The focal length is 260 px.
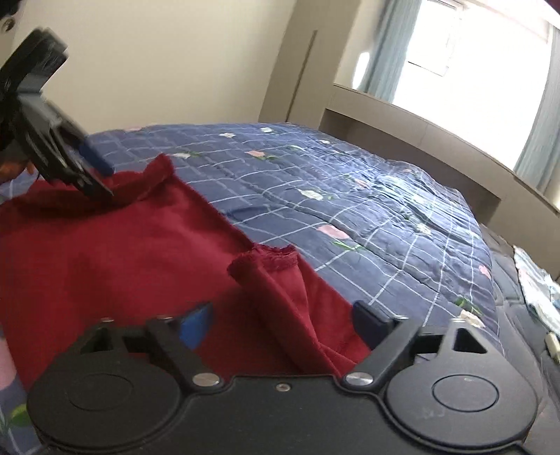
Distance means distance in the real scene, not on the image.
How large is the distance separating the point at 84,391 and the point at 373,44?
2.490 meters

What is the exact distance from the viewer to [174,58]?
1.151 meters

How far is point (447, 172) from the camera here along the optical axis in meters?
1.484

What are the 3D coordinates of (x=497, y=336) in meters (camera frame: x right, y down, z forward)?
(0.320, 0.143, 0.274)

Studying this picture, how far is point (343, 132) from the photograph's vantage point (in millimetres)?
1970

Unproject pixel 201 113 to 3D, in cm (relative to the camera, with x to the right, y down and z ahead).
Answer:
(-55.4, -85.9, 155.8)

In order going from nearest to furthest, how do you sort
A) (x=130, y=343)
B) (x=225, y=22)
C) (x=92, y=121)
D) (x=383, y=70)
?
1. (x=130, y=343)
2. (x=92, y=121)
3. (x=225, y=22)
4. (x=383, y=70)

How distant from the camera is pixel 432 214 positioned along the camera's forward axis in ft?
2.119

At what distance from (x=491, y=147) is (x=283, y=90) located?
5.790 feet

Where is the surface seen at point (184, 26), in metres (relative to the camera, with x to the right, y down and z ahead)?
(-0.567, -1.235, 1.050)

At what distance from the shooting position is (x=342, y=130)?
6.443 feet

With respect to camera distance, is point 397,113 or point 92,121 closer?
point 92,121

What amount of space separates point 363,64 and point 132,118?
1822mm

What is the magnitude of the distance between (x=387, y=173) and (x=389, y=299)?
31.77 inches

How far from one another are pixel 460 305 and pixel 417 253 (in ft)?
0.407

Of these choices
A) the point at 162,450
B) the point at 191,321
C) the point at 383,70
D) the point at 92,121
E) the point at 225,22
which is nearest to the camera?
the point at 162,450

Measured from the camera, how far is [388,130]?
154.5 centimetres

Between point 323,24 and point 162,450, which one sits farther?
point 323,24

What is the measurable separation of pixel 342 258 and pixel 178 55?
5.067ft

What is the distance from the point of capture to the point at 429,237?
0.494 metres

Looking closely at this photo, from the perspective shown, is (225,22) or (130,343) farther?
(225,22)

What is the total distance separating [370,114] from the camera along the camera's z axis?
1.573 m

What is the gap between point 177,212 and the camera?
0.279 metres
